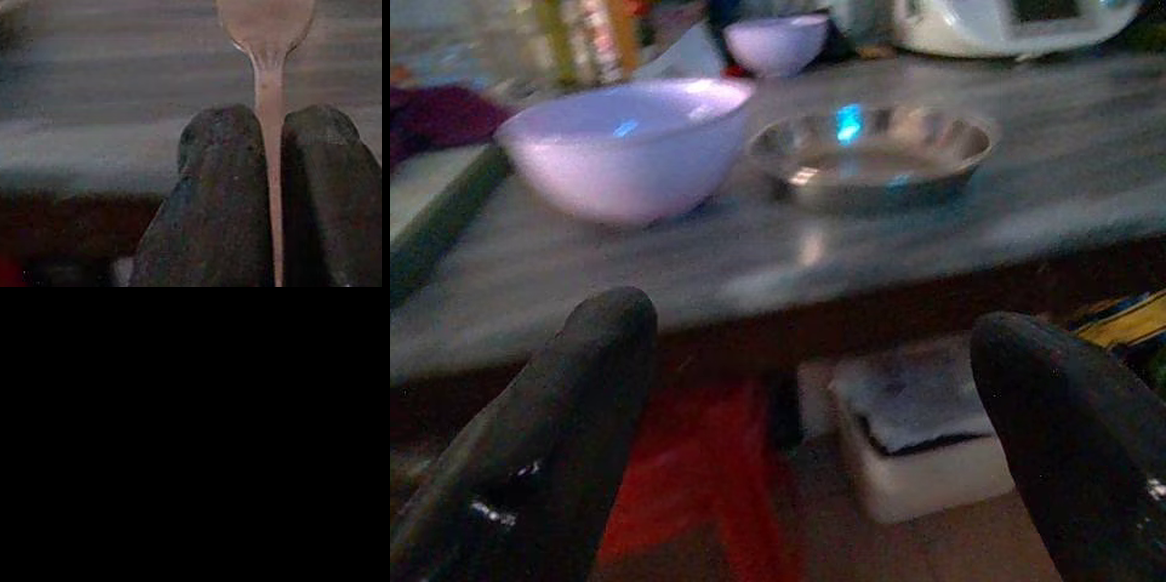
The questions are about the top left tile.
the spot at (142,139) depth (from camera): 212 mm
camera distance difference the spot at (369,42) vs the spot at (196,192): 217 mm
depth at the spot at (271,1): 121 mm
